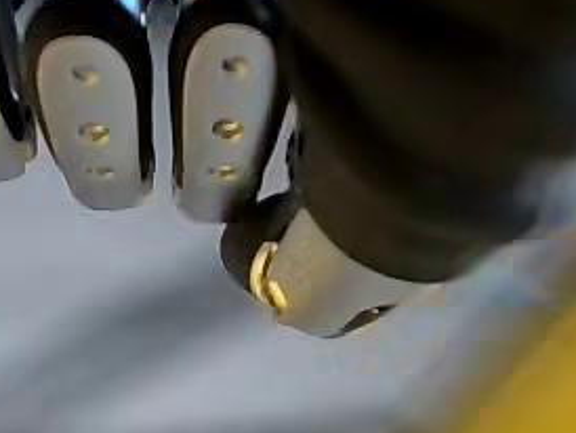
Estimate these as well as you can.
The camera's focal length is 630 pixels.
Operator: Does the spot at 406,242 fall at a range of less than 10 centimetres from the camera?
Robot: yes
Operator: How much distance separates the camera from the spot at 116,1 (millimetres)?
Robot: 86 millimetres
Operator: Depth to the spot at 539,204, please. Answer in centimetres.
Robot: 7.2 centimetres
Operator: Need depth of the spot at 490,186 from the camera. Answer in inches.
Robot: 2.7 inches
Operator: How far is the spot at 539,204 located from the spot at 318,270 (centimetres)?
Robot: 3.4 centimetres
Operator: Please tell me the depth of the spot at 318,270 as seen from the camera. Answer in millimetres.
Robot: 97 millimetres
